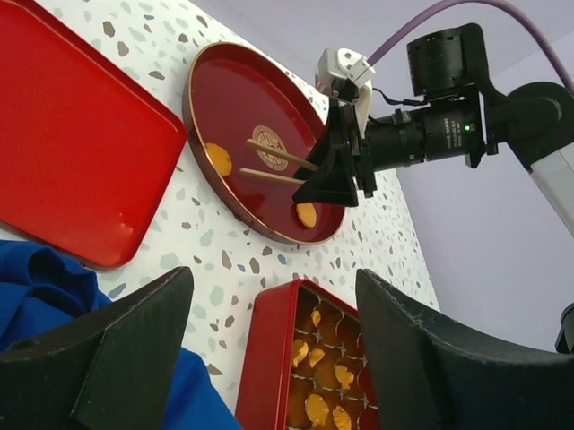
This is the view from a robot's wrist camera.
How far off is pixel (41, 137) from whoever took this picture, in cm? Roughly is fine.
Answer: 27
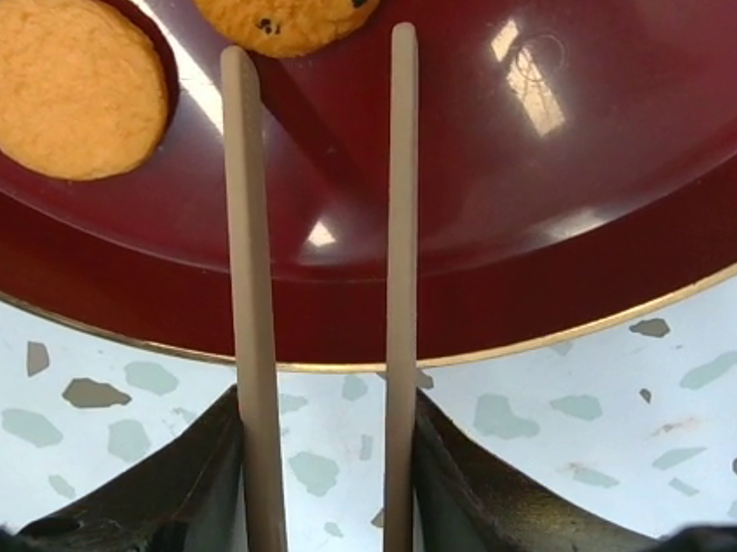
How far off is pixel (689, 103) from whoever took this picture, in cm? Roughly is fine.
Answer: 15
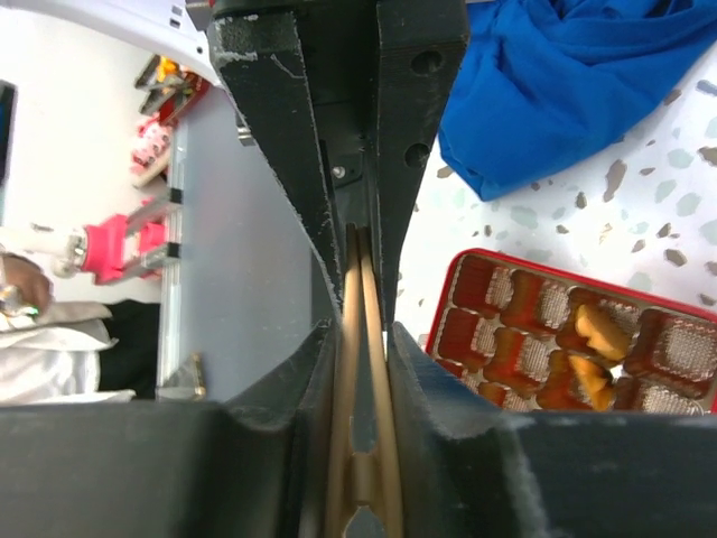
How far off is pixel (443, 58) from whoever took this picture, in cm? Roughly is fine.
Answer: 11
